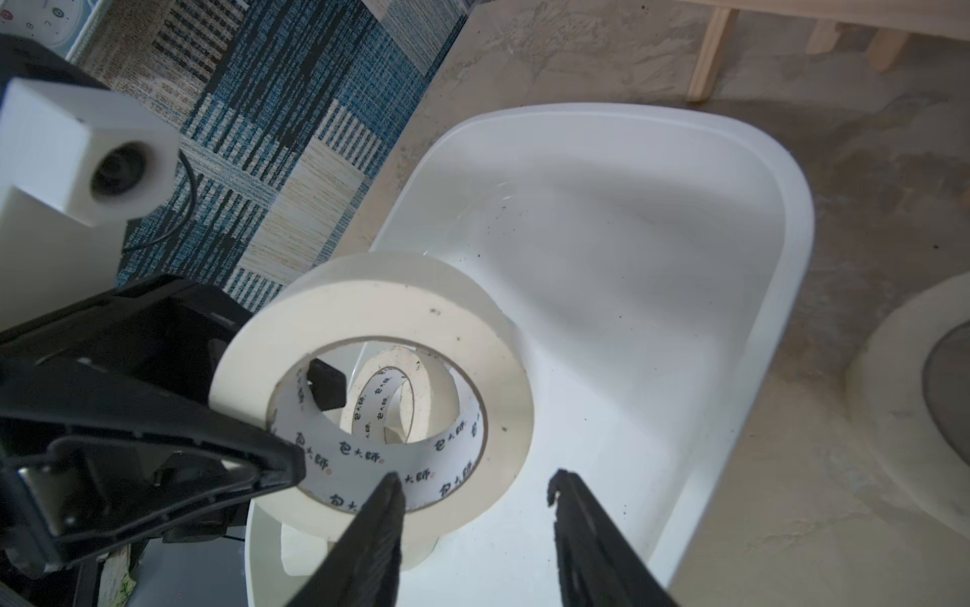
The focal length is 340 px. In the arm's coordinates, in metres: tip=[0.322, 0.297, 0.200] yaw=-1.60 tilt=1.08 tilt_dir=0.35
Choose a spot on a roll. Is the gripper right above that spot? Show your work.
Roll: pixel (409, 300)
Going straight down, the gripper lands at: (637, 497)
Offset right in the image: about -0.008 m
Offset up in the image: about 0.048 m
Image right, in the arm's axes = (cos(yaw), sin(yaw)) = (cos(-1.60), sin(-1.60)) = (-0.029, -1.000)
Image up, in the arm's axes = (-sin(yaw), cos(yaw)) = (1.000, -0.029)
Move = offset right * image right + offset up * image up = -0.008 * (-0.029, -1.000) + 0.048 * (1.000, -0.029) = (0.048, 0.007) m
Target = tip + move = (0.322, 0.297) + (0.048, 0.007) = (0.370, 0.304) m
Distance to move = sqrt(0.048^2 + 0.007^2) = 0.049 m
Lined up (within 0.02 m)? 0.049 >= 0.02, so no
